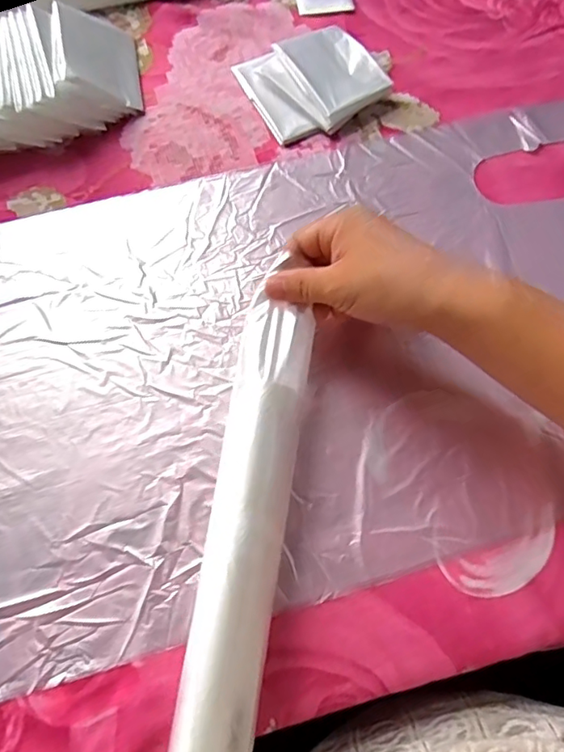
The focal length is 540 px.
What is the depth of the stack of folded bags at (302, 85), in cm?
43.1
